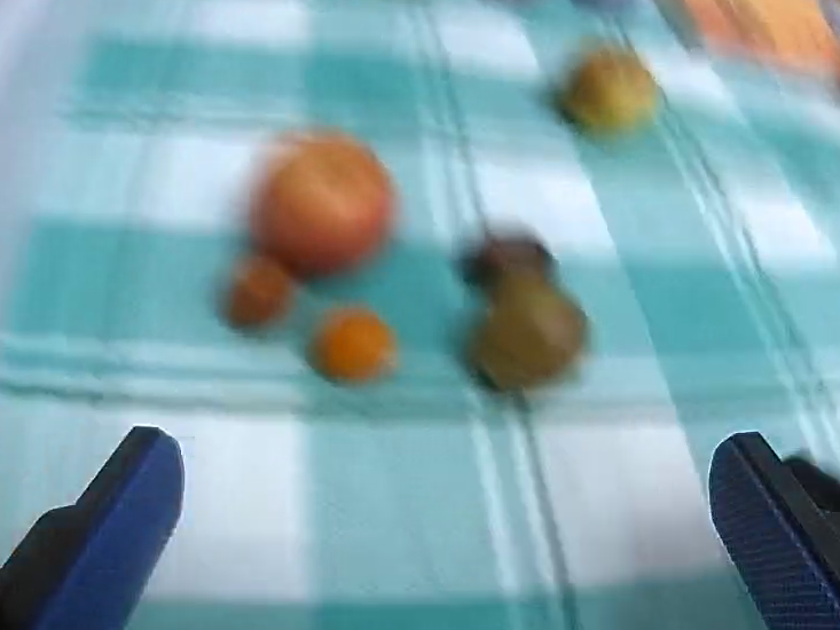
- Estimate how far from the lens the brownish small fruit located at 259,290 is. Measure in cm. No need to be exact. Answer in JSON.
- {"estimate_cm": 28}
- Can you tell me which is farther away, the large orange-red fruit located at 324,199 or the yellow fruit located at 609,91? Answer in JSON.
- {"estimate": "yellow fruit"}
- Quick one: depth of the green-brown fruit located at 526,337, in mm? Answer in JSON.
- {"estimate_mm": 280}
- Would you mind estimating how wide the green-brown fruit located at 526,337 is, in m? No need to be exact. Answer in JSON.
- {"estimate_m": 0.04}
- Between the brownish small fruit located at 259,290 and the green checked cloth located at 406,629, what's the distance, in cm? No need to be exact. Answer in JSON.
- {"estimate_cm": 14}
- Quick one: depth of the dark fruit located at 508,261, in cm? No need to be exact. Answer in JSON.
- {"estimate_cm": 32}
